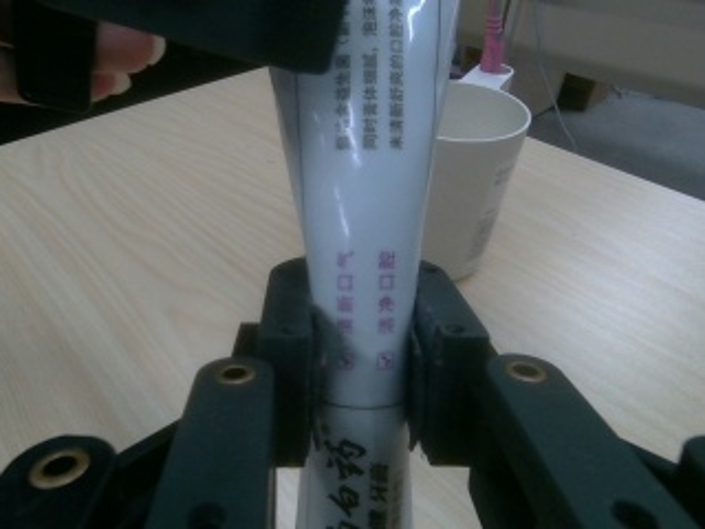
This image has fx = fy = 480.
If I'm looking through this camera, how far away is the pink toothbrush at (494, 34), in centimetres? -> 27.8 centimetres
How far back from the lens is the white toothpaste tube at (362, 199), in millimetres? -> 76 millimetres
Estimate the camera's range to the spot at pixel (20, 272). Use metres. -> 0.280 metres
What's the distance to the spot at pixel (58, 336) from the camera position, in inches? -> 9.7 inches
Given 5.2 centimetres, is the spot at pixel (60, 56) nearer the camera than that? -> no
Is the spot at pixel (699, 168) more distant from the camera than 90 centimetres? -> yes
